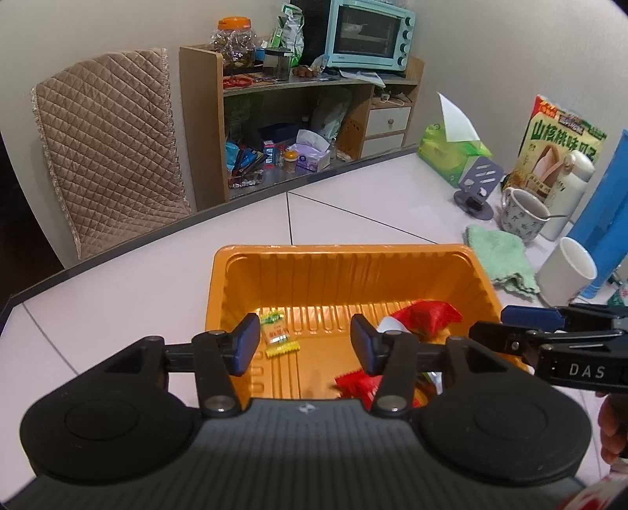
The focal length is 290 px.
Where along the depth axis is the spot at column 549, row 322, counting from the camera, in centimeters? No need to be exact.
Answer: Roughly 16 centimeters from the viewpoint.
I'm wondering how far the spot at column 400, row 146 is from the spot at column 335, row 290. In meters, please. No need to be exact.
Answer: Roughly 1.18 meters.
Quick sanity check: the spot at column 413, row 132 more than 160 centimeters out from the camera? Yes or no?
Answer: No.
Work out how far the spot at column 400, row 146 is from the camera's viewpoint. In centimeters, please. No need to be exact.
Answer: Approximately 128 centimeters.
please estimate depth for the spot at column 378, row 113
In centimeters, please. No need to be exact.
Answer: It's roughly 107 centimeters from the lens.
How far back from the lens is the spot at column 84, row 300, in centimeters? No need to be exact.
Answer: 27 centimeters, roughly.
